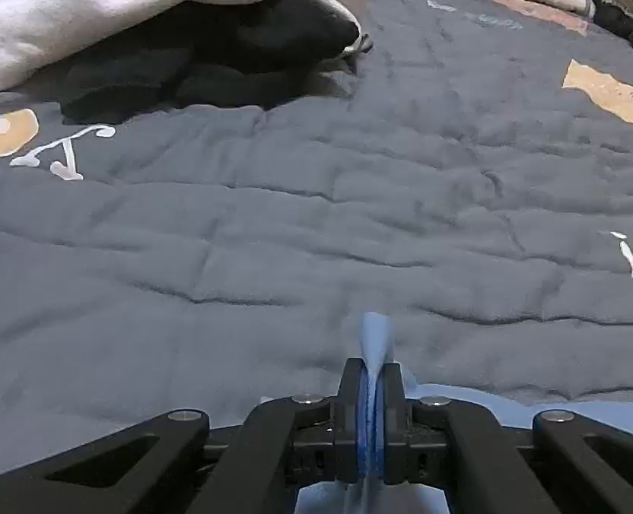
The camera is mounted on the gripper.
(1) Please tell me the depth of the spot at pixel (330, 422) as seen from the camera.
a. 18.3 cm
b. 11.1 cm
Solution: b.
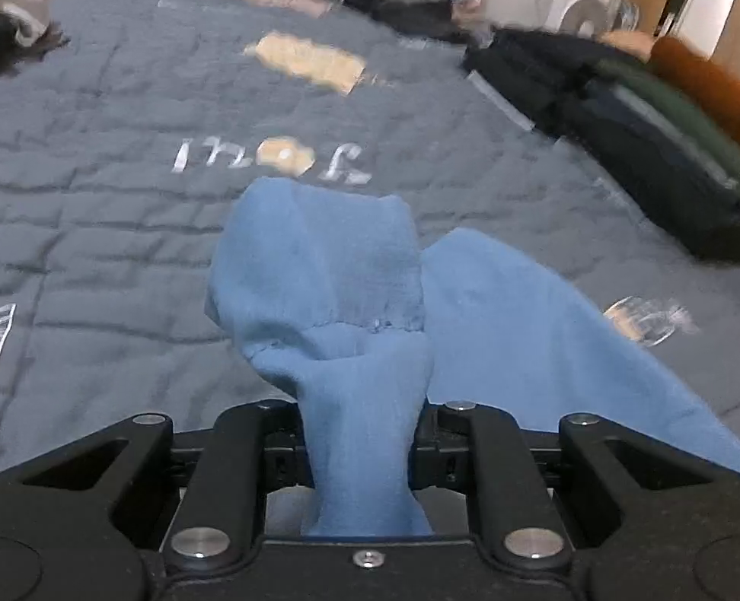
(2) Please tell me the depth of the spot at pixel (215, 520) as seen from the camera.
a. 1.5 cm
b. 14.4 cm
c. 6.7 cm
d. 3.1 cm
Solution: c.
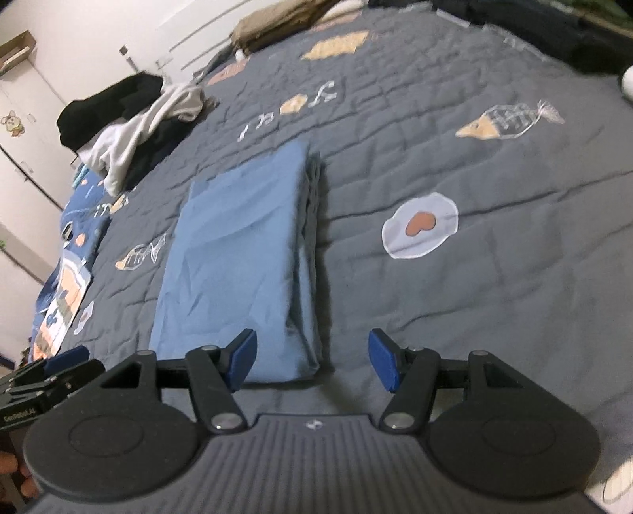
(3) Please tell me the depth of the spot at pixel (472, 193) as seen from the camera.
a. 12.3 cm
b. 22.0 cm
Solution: b.
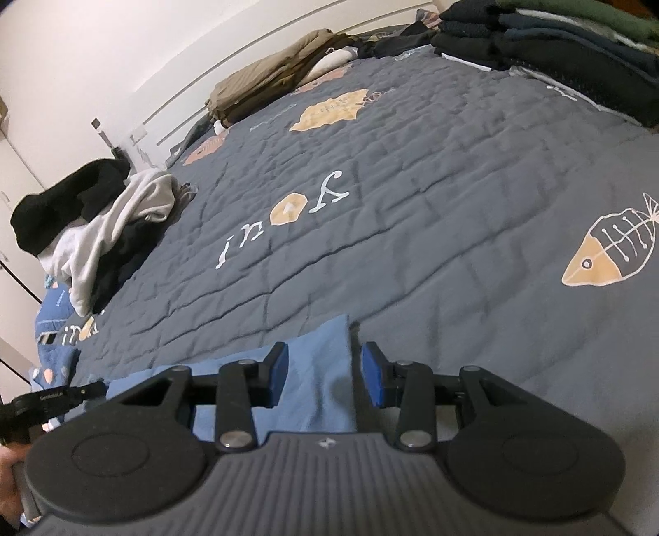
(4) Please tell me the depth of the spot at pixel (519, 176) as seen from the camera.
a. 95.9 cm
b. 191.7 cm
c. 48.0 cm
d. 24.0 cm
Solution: d.
